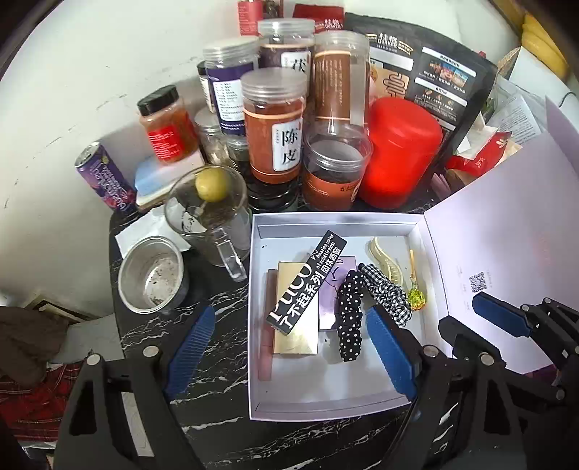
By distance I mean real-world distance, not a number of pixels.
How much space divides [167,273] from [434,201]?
45.6cm

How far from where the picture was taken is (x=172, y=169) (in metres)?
0.29

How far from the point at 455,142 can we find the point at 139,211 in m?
0.54

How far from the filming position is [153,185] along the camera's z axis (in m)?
0.29

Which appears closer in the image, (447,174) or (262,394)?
(262,394)

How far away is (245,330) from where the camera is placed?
0.818 feet

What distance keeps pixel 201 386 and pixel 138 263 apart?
179 mm

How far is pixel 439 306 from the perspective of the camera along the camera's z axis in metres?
0.21

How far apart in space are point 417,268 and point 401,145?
0.537 feet

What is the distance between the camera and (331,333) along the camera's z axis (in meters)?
0.24

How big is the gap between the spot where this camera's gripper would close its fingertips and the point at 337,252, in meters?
0.12

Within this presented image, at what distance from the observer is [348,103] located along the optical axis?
0.18 m

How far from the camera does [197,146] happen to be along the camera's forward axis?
0.29 metres

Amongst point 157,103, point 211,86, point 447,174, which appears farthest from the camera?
point 447,174

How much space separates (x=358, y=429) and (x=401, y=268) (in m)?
0.22

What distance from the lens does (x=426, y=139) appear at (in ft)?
0.65

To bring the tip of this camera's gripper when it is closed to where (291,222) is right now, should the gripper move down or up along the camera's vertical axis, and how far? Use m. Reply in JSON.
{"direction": "up", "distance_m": 0.061}

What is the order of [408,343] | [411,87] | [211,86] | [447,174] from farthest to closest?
[447,174] → [411,87] → [211,86] → [408,343]

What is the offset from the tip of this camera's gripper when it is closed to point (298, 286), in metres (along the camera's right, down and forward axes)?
(0.010, 0.005, 0.080)

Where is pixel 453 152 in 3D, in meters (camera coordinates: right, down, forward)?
(0.279, -0.156, 0.276)

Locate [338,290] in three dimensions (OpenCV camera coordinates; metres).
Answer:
(0.057, 0.054, 0.250)

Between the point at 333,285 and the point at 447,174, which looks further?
the point at 447,174

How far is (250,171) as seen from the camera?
250 mm

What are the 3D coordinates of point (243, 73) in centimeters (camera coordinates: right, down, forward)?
(-4.4, -16.6, 16.5)

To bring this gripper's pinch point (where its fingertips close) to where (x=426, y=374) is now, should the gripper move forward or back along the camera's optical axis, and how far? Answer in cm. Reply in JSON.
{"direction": "back", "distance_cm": 7.1}

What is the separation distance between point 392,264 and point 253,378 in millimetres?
211
